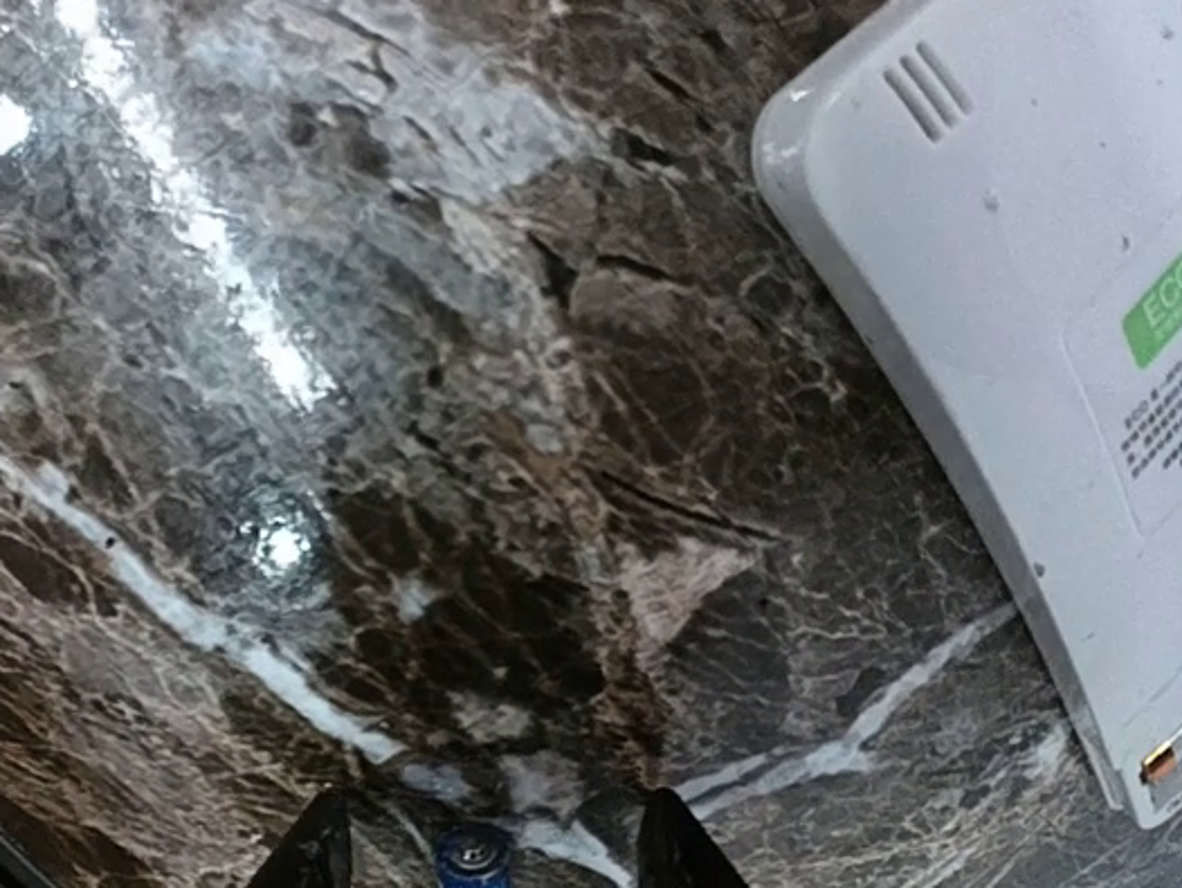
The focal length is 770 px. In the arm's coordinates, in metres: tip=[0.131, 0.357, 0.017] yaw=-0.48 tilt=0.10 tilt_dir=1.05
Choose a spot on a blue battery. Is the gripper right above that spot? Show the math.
Blue battery: pixel (475, 855)
Where the gripper would land: (493, 803)
Gap right in the image ~ -0.003 m
Gap up in the image ~ -0.009 m
Image right, in the arm's axes = (cos(yaw), sin(yaw)) = (cos(-0.48), sin(-0.48)) = (0.887, -0.462)
Image up, in the arm's axes = (-sin(yaw), cos(yaw)) = (0.462, 0.887)
Move = gap right * image right + gap up * image up = -0.003 * (0.887, -0.462) + (-0.009) * (0.462, 0.887) = (-0.007, -0.007) m
New position = tip + move = (0.131, 0.357) + (-0.007, -0.007) = (0.124, 0.350) m
Distance to move = sqrt((-0.007)**2 + (-0.007)**2) = 0.010 m
Lined up (within 0.02 m)? 0.010 < 0.02, so yes
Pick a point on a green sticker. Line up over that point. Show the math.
Green sticker: pixel (1149, 327)
Where the gripper would land: (493, 803)
Gap right in the image ~ 0.063 m
Gap up in the image ~ 0.071 m
Image right, in the arm's axes = (cos(yaw), sin(yaw)) = (cos(-0.48), sin(-0.48)) = (0.887, -0.462)
Image up, in the arm's axes = (-sin(yaw), cos(yaw)) = (0.462, 0.887)
Move = gap right * image right + gap up * image up = 0.063 * (0.887, -0.462) + 0.071 * (0.462, 0.887) = (0.089, 0.034) m
New position = tip + move = (0.131, 0.357) + (0.089, 0.034) = (0.220, 0.391) m
Distance to move = sqrt(0.089**2 + 0.034**2) = 0.095 m
Lined up before the move (within 0.02 m)? 0.095 >= 0.02, so no
